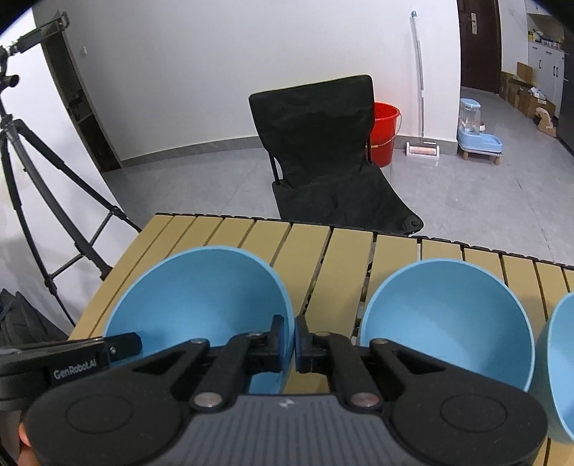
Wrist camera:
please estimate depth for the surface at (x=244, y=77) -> 132.9 centimeters
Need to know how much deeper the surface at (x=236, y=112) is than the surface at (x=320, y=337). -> 144.9 centimeters
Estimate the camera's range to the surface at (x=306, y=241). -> 35.2 centimeters
